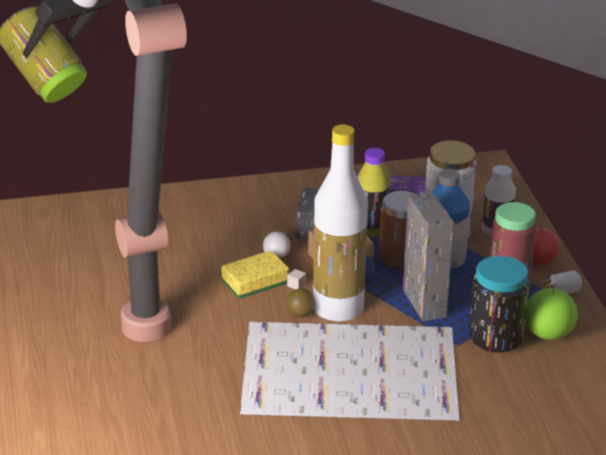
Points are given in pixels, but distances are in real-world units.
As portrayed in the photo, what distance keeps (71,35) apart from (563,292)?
35.57 inches

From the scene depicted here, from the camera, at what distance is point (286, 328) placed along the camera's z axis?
2301mm

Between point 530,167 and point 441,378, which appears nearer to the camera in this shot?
point 441,378

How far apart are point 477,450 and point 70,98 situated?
2.92 metres

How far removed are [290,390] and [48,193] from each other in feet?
7.40

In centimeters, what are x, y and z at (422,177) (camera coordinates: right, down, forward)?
(19.6, -8.3, 259.0)

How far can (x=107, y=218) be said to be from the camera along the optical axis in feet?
8.36

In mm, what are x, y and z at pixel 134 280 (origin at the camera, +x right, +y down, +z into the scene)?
(-239, 76, 2232)

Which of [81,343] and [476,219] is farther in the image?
[476,219]

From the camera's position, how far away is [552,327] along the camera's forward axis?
88.53 inches

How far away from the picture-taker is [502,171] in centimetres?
246.9

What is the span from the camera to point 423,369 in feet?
7.29

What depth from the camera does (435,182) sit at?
7.983 feet

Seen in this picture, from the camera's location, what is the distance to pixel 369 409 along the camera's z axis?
214.8cm

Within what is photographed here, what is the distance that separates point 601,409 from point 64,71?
995 millimetres

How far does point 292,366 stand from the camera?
222.6 centimetres
